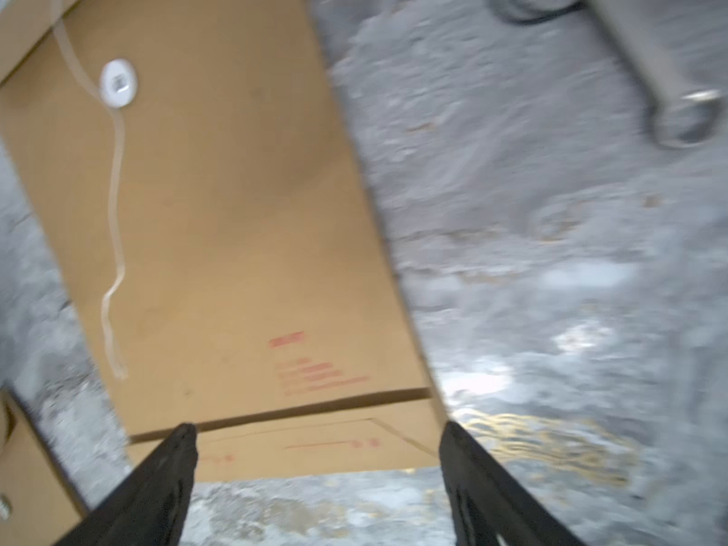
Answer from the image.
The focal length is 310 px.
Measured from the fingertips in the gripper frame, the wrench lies 0.13m to the right, 0.09m up and 0.07m forward.
